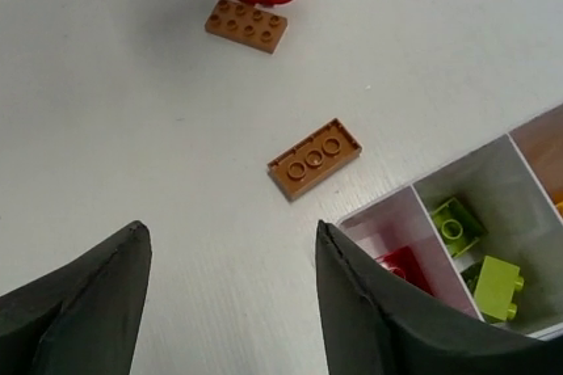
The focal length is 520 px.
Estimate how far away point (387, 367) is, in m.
0.072
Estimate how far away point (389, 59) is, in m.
0.412
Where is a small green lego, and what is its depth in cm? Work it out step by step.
Position in the image: (461, 230)
Opposite edges: (440, 207), (471, 246)
Apparent span = sqrt((471 - 440)**2 + (246 - 207)**2) = 50 px
Real span ~ 3.2 cm
Distance from the camera = focal length * real span / apparent span = 520 * 3.2 / 50 = 33.3 cm
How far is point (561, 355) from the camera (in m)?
0.038
